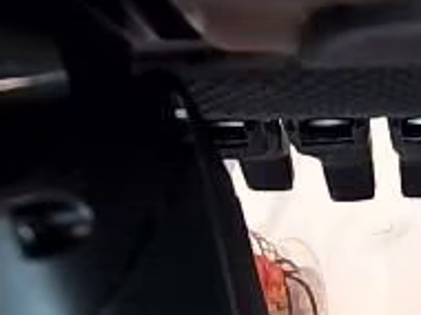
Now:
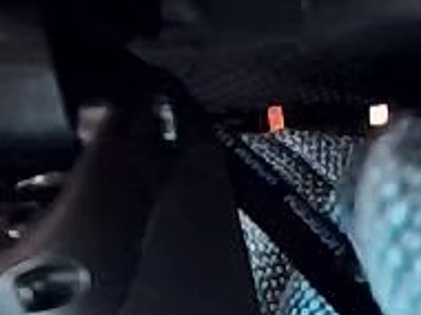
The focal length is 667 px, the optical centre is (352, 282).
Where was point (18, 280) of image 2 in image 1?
moved
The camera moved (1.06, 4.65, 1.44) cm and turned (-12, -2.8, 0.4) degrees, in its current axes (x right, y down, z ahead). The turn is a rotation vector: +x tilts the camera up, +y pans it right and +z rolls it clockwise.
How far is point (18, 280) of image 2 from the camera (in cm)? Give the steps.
Same point in image 1: it moved, so can't triangulate
Estimated depth: about 4.8 cm
